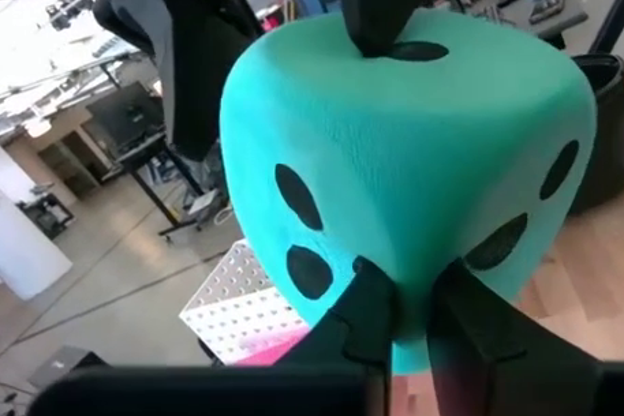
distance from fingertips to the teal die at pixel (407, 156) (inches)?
1.4
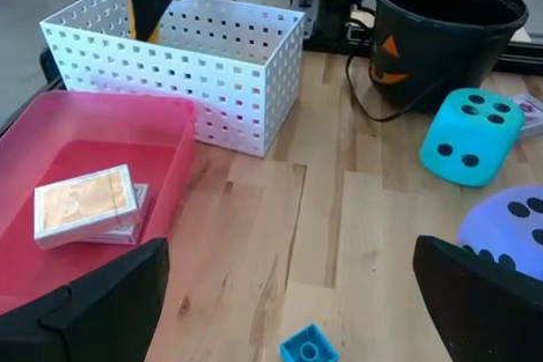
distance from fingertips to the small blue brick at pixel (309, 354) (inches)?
8.2
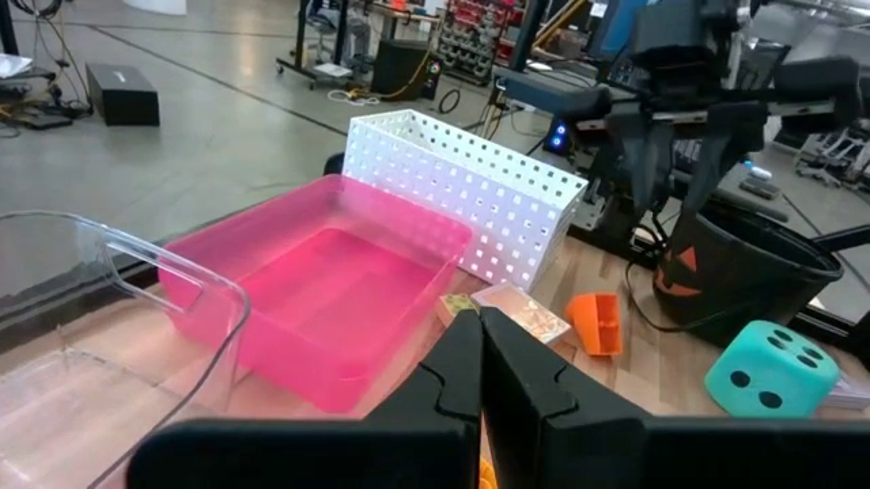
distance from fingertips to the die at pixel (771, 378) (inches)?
16.9
